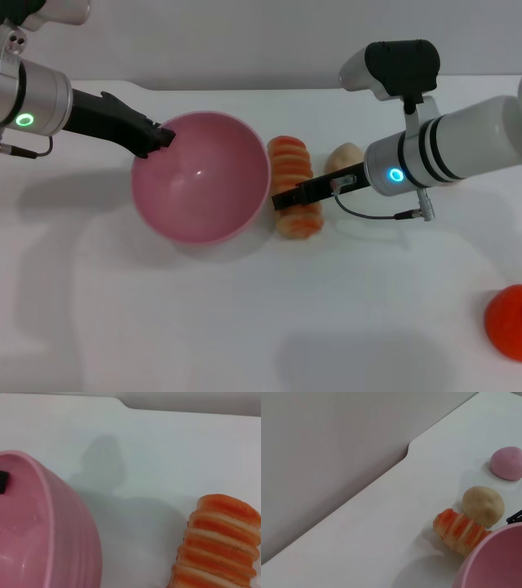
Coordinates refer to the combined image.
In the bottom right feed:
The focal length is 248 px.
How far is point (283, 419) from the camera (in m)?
0.277
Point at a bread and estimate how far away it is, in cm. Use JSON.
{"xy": [460, 528], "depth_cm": 32.5}
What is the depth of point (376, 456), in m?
0.461
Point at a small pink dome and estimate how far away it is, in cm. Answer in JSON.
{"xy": [506, 462], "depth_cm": 44.8}
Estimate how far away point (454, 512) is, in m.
0.348
